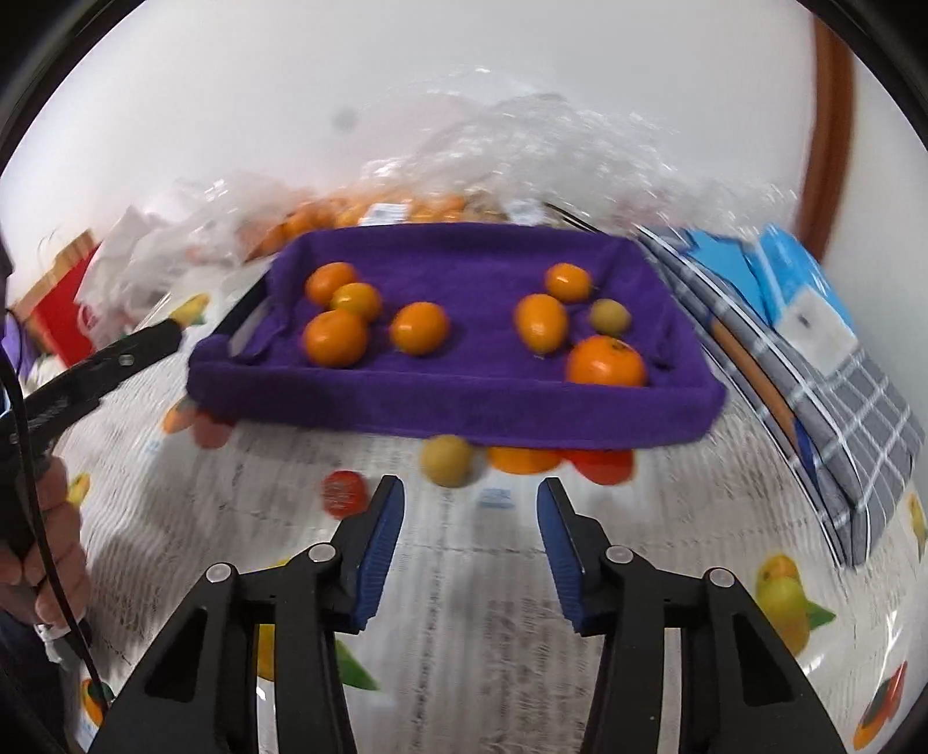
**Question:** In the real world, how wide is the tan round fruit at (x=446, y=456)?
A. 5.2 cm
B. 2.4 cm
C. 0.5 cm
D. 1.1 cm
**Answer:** B

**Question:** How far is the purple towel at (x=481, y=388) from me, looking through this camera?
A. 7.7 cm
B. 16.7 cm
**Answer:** B

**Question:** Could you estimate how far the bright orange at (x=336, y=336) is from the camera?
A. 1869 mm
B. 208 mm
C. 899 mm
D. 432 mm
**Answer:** B

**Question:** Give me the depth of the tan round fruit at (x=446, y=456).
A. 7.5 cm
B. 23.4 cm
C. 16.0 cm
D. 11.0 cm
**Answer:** C

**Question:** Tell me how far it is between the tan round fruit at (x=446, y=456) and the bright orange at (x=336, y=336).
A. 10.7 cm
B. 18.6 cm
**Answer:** A

